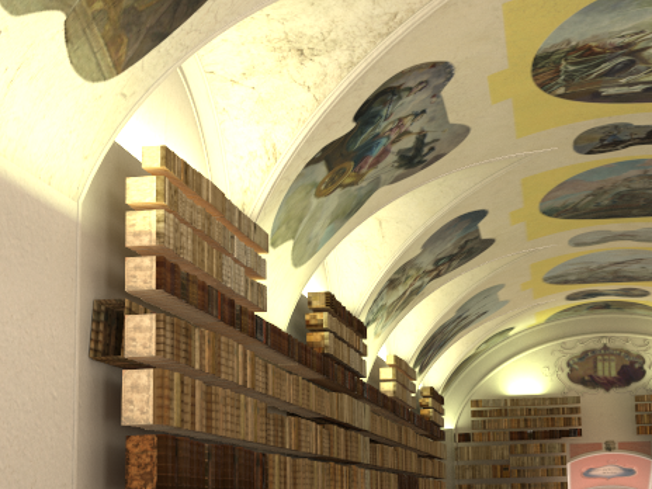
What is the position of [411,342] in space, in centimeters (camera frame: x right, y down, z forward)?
(205, 235, 2984)

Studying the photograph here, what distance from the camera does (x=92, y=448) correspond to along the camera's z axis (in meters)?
10.5

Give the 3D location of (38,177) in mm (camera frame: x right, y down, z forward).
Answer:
(-2151, -497, 9553)

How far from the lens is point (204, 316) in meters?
12.1

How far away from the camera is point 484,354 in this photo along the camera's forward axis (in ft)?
129

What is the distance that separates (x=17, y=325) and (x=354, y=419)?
11641 millimetres

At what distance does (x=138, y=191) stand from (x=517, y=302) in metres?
24.2

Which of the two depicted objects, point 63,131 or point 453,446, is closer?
point 63,131

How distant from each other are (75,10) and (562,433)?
101 ft

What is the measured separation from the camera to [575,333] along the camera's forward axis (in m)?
39.0

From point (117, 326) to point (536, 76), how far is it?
7709mm

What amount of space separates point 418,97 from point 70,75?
22.8ft

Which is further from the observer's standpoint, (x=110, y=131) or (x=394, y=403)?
(x=394, y=403)

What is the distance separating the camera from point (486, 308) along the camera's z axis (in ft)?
107

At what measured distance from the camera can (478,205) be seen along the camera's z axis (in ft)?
72.7

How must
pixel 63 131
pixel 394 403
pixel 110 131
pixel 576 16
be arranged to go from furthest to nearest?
pixel 394 403 → pixel 576 16 → pixel 110 131 → pixel 63 131

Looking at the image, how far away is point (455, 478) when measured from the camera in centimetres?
3799

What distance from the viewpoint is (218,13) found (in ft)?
35.6

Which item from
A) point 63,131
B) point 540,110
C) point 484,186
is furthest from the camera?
point 484,186

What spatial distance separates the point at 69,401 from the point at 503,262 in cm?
1932

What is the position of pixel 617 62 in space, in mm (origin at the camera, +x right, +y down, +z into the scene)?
(3918, -2445, 16620)

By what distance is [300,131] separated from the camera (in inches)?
567

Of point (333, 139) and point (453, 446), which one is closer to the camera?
point (333, 139)
